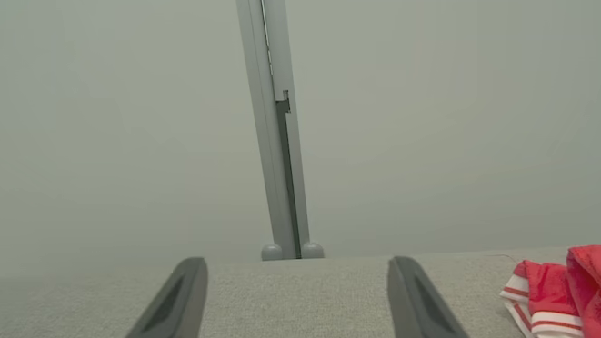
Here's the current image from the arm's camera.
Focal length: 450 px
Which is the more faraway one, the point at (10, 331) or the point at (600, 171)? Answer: point at (600, 171)
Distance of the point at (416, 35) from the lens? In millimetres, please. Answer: 671
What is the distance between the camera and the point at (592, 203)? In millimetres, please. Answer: 695
